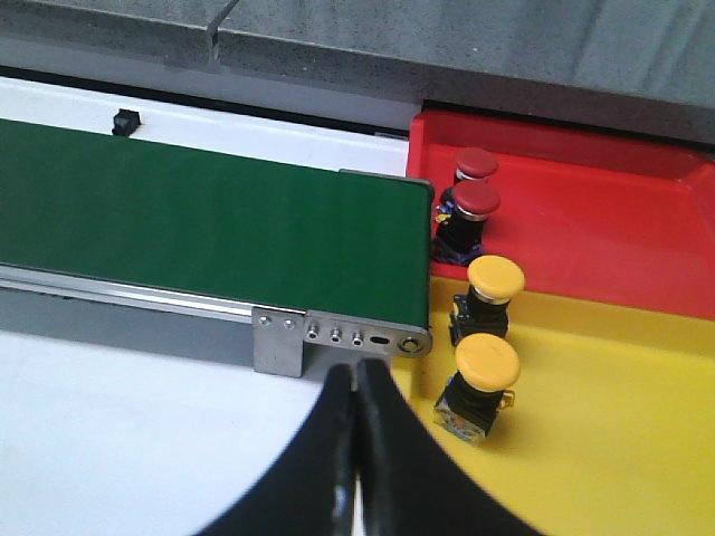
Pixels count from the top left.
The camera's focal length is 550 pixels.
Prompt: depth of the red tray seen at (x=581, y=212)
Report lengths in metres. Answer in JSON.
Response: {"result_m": 0.55}

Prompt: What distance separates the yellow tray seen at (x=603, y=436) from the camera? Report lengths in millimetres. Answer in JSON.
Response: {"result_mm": 373}

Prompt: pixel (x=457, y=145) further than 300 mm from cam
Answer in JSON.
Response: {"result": true}

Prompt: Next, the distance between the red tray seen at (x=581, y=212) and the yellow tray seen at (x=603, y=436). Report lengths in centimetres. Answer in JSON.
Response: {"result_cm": 25}

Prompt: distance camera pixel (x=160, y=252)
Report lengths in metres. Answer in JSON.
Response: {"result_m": 0.36}

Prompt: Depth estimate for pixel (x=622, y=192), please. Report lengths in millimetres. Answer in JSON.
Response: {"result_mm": 579}

